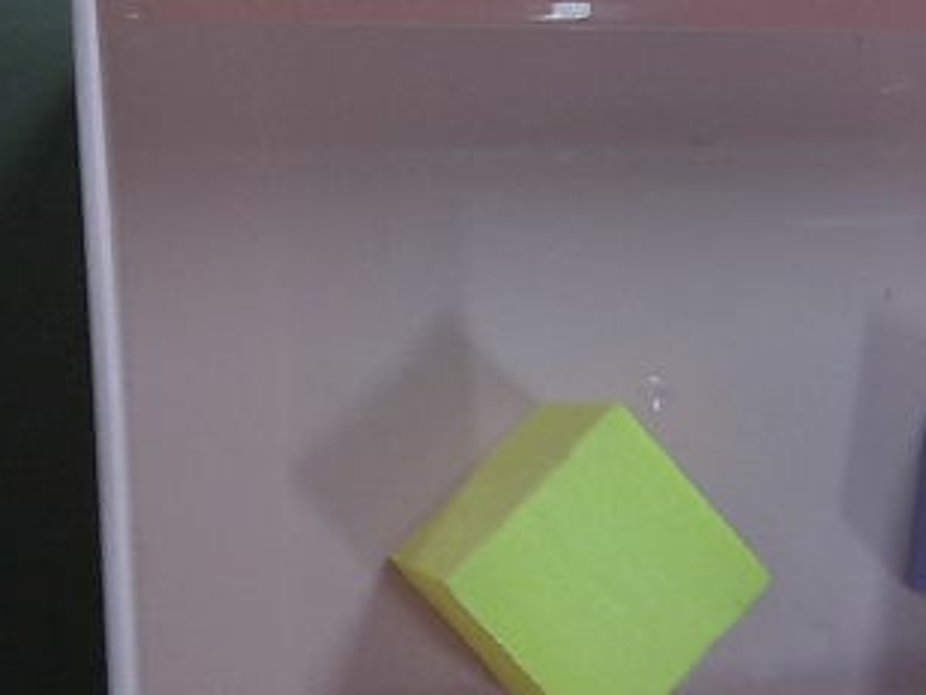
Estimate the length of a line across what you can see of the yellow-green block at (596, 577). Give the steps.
True size ≈ 7.8 cm
Edge pixels: (483, 464), (688, 670)
Size in pixels = √((688 - 483)² + (670 - 464)²) = 291 px
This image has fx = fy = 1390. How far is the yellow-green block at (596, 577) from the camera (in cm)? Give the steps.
Depth = focal length × true size / size in pixels = 1390 × 7.8 / 291 = 37.3 cm
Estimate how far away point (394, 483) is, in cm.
39.1
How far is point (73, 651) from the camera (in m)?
0.36
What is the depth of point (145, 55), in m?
0.38
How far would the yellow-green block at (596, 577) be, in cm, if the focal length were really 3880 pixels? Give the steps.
Depth = focal length × true size / size in pixels = 3880 × 7.8 / 291 = 104.0 cm
